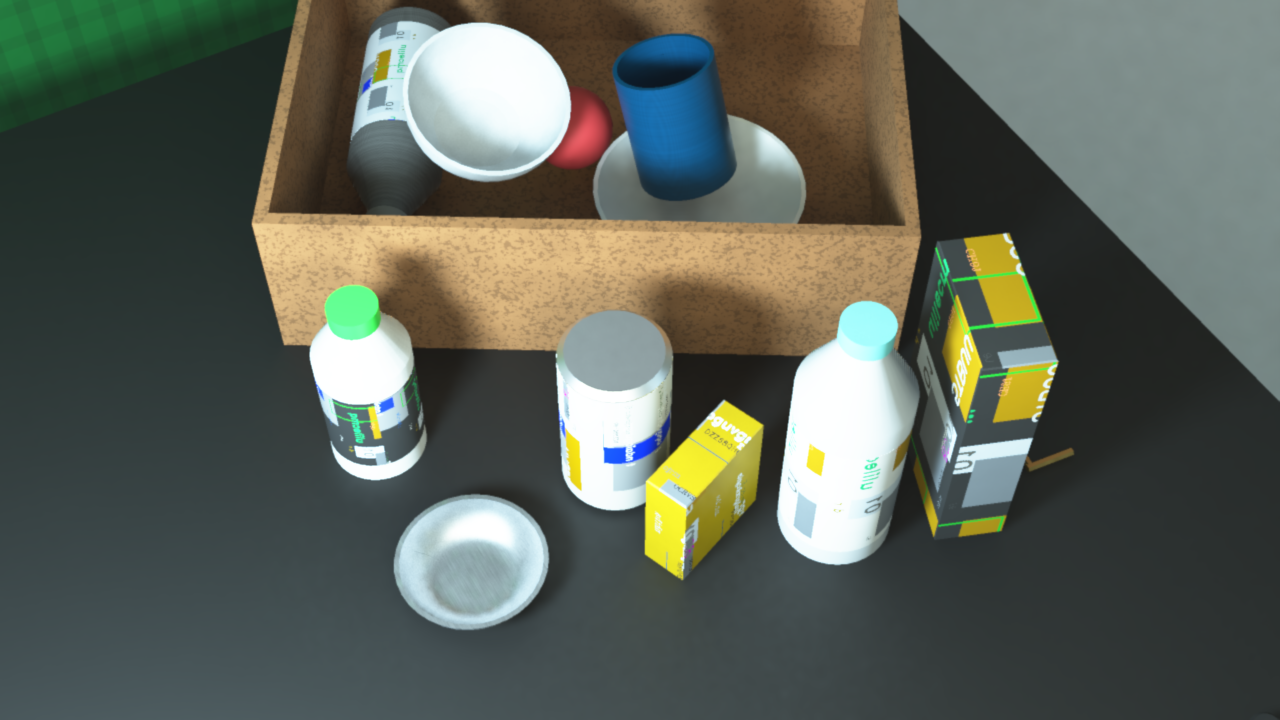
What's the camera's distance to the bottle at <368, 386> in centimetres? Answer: 98.1
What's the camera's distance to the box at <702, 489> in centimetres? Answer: 95.7
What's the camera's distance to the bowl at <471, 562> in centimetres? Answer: 101.7
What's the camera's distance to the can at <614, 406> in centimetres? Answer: 95.1
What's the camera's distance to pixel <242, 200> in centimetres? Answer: 119.4
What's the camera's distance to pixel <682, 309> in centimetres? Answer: 108.0
